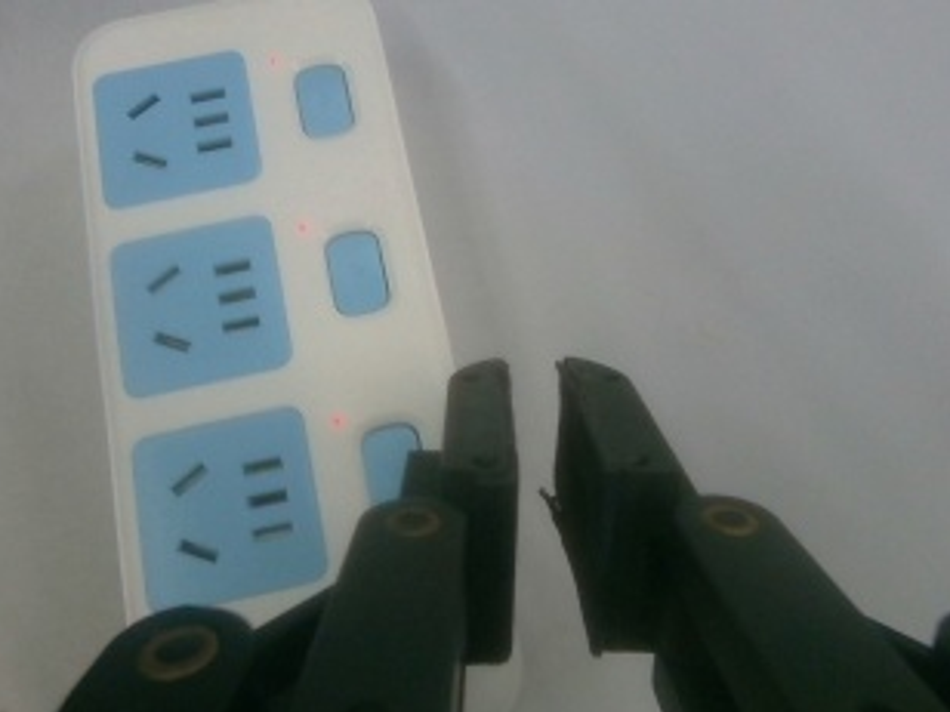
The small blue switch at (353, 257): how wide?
Best guess: 1.1 cm.

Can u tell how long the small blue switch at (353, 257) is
Somewhere around 1.7 cm.

